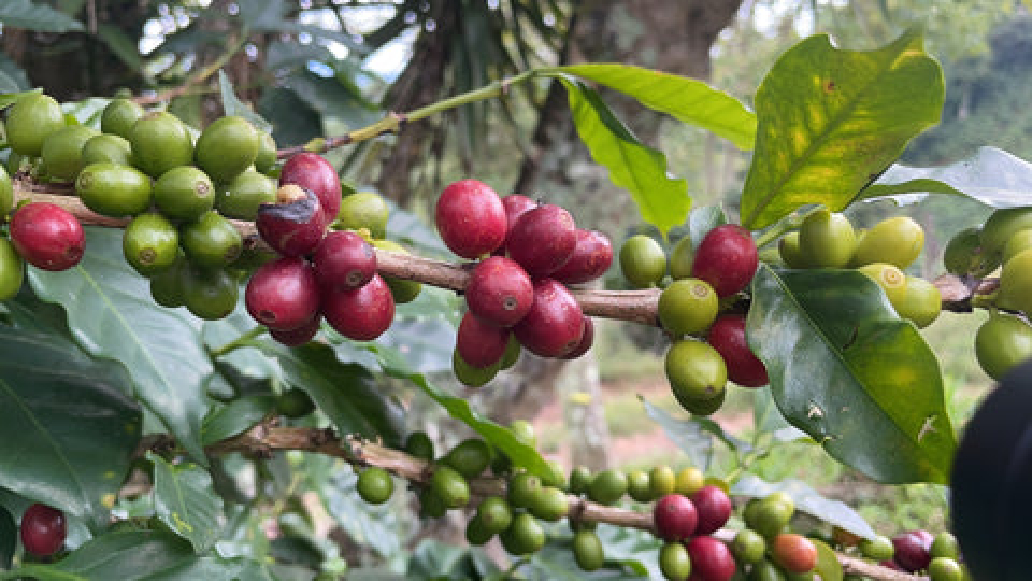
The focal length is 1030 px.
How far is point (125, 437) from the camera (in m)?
0.278
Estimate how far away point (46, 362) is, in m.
0.285
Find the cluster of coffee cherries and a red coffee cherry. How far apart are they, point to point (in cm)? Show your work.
Cluster of coffee cherries: at (517, 276), depth ≈ 20.0 cm
Red coffee cherry: at (551, 321), depth ≈ 20.4 cm
Offset in the image plane ≈ 1.1 cm
Depth offset = 20.4 − 20.0 = 0.4 cm
Distance = √(offset in the image plane² + depth offset²) = √(1.1² + 0.4²) = 1.2 cm
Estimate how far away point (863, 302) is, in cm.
19.7
